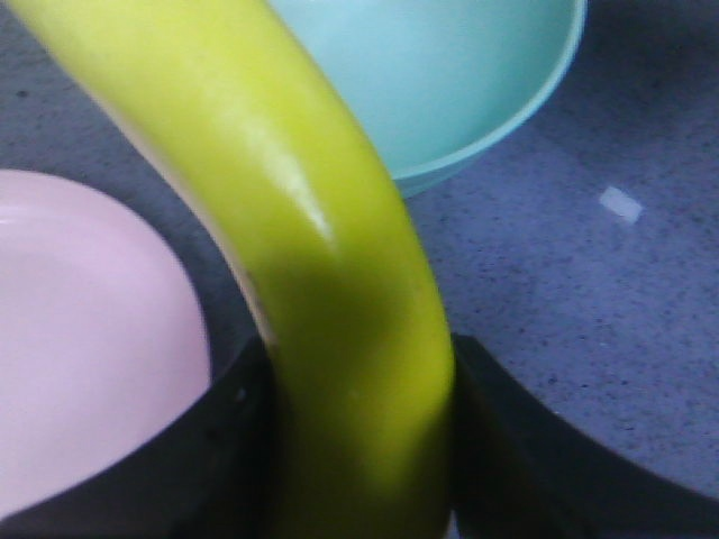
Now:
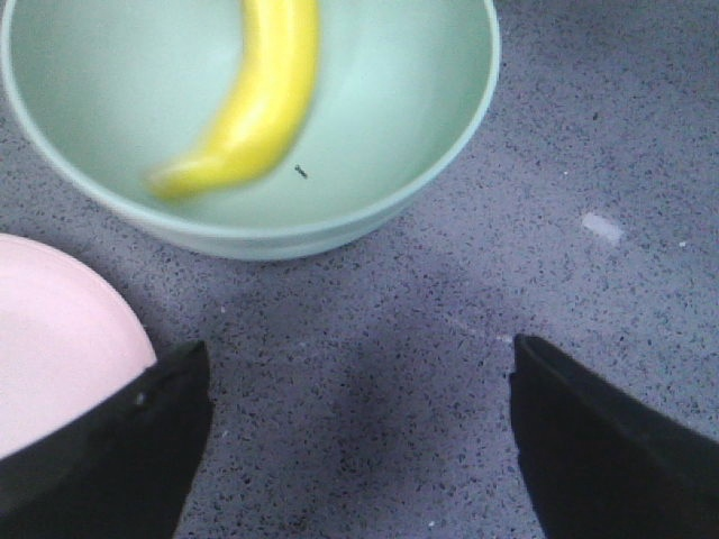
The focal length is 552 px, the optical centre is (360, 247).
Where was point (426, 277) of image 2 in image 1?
[470, 242]
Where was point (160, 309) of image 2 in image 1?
[202, 262]
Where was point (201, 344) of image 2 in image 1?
on the gripper
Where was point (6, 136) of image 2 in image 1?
[49, 78]
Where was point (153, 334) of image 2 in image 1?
[196, 285]
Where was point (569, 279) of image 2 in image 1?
[619, 249]
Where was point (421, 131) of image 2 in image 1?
[477, 89]
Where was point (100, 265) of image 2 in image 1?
[143, 214]
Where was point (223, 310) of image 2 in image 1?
hidden
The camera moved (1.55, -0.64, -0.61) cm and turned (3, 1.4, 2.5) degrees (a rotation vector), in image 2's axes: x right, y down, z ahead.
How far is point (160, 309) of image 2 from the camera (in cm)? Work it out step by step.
In image 1: (202, 262)
Lens distortion: small
With the camera's turn undone = (202, 262) rotated by (-3, -1.4, -2.5) degrees = (188, 298)
Disparity in x = 188 - 160 = 28 px
Pixels from centre = 188 - 360 = -172 px
Depth = (focal length · move right - pixels from centre · move ahead) / disparity = (552 · 1.55 - (-172) · (-0.61)) / 28 = (855.6 - 104.92) / 28 = 750.68 / 28 = 26.8 cm
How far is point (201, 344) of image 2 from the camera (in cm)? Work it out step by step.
In image 1: it moves with the camera, so can't triangulate
Depth ≈ 11.3 cm
